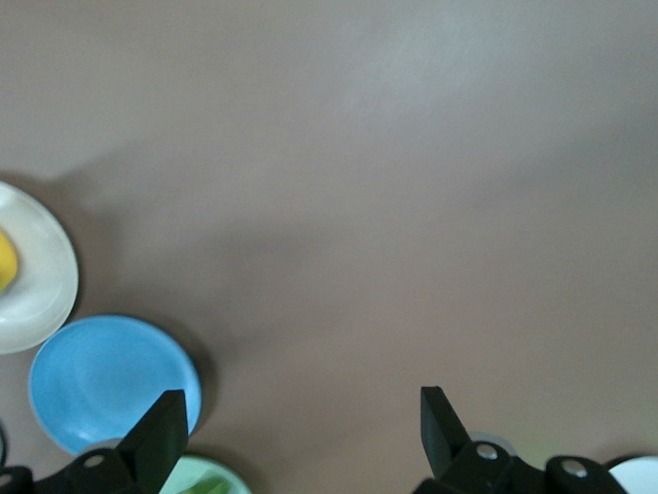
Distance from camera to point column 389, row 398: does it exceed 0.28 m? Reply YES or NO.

YES

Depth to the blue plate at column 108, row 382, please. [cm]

47.5

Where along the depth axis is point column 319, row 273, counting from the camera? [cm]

45.8

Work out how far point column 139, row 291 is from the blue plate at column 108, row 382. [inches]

4.8

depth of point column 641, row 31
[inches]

16.1

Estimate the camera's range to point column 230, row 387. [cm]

48.7

